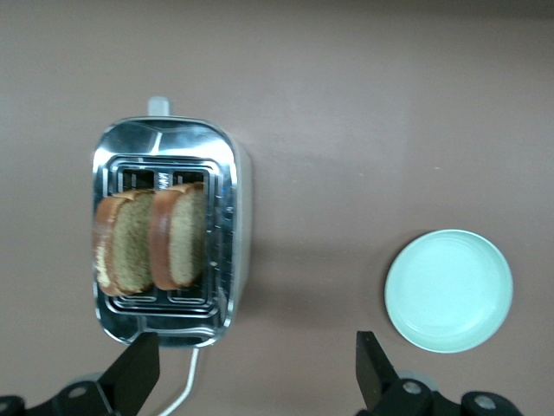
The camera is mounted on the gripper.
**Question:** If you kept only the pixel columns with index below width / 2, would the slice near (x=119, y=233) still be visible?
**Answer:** yes

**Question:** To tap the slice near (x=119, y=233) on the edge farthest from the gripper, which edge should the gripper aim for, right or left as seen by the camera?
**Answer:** left

